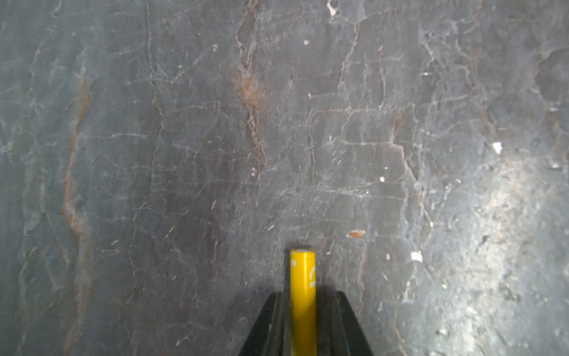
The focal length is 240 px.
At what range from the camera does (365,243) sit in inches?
3.85

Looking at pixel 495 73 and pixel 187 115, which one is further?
pixel 187 115

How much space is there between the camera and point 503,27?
9.3 cm

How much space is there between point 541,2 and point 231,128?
147 mm

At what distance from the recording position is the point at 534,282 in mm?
81

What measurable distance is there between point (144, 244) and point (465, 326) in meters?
0.145

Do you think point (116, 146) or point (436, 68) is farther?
point (116, 146)

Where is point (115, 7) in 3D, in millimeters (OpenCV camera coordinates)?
(-99, -94, 147)

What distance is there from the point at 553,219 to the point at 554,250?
1.1 centimetres

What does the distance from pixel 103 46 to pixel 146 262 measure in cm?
11.9

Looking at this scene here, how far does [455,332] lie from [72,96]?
221mm

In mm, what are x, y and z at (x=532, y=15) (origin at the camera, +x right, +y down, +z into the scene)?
(106, -65, 90)

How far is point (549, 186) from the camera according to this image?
0.272 ft

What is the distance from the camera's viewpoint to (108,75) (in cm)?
14.3

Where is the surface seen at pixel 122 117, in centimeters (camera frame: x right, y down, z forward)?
(-8.8, -3.1, 13.6)

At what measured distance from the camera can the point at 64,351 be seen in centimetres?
12.8

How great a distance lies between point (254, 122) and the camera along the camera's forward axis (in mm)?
117

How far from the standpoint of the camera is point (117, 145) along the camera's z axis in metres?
0.135

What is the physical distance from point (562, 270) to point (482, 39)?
0.301ft

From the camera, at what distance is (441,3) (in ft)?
0.330

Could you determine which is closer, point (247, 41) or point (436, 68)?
point (436, 68)
